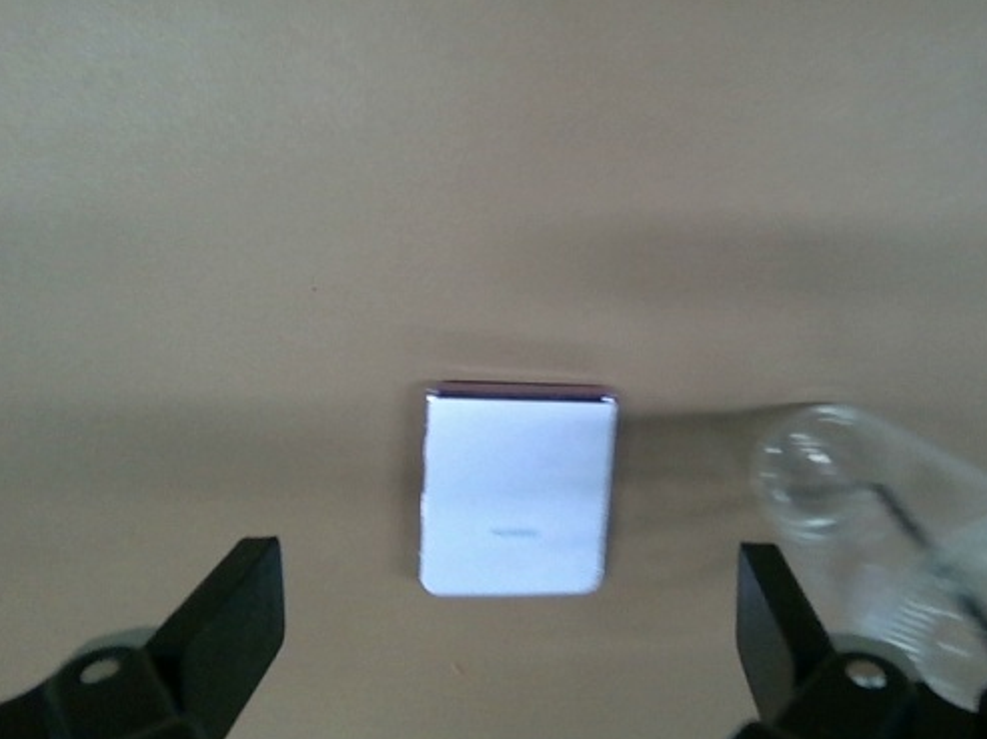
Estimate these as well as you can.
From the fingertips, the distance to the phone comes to 15 cm.
